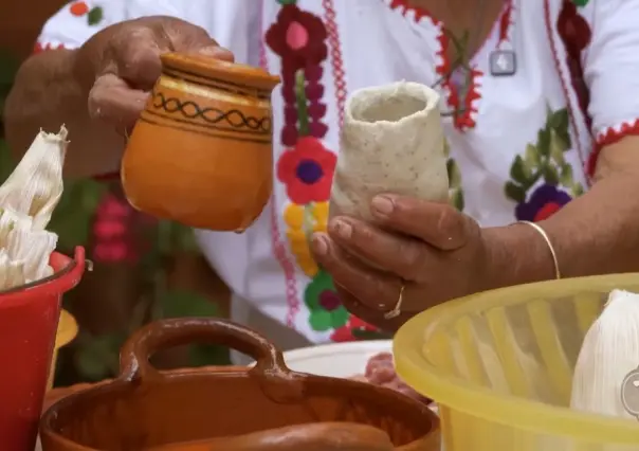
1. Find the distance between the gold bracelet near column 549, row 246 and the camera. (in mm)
1042 millimeters
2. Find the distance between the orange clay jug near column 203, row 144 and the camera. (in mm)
780 millimeters
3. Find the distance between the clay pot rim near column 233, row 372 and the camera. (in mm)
716 millimeters
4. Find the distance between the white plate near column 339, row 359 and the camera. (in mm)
1003 millimeters
